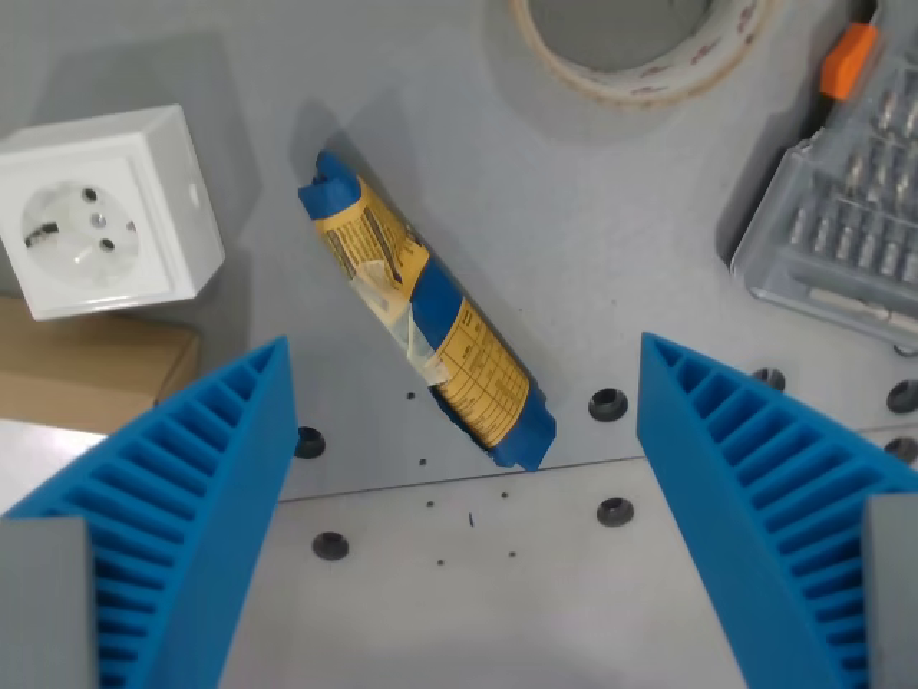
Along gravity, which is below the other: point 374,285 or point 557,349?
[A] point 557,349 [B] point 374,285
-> [A] point 557,349
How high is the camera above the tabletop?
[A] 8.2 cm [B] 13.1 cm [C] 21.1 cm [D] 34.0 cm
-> [D] 34.0 cm
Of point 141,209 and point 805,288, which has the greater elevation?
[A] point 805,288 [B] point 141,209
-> [B] point 141,209
